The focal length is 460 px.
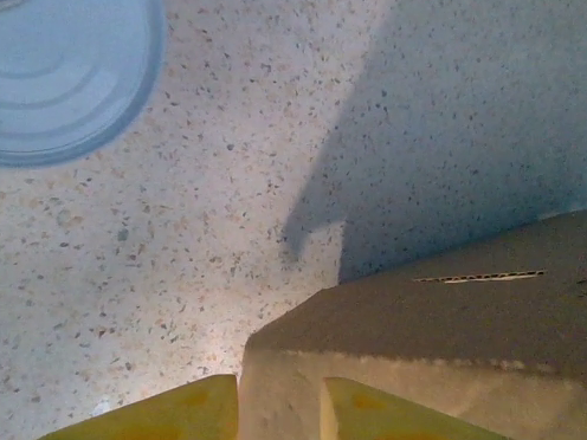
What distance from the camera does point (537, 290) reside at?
0.15m

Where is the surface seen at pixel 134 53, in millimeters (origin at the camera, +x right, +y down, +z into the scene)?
(-43, -45, 122)

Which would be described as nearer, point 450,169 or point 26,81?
point 26,81

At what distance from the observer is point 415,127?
29.3cm

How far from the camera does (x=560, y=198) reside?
427 mm

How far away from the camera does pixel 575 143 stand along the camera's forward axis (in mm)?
442

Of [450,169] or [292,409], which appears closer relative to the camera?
[292,409]

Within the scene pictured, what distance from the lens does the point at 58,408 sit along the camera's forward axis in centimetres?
16.9

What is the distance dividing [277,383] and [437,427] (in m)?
0.11

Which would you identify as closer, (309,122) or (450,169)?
(309,122)

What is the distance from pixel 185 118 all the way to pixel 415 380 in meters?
0.14

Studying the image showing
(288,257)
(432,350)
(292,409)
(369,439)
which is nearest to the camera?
(369,439)

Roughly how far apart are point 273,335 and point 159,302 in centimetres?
5.2

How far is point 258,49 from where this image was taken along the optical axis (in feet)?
0.72

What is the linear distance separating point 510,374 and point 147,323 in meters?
0.14

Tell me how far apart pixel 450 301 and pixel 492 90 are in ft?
0.76

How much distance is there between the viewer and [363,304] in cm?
20.4

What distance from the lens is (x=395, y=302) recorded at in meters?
0.19

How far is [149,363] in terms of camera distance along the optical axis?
19.1cm

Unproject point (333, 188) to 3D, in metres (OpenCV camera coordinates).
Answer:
(0.021, -0.017, 0.252)

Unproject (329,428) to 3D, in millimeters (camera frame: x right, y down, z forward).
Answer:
(6, 36, 79)

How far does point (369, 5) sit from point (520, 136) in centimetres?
18.6

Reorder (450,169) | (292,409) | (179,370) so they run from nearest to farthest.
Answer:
(292,409)
(179,370)
(450,169)
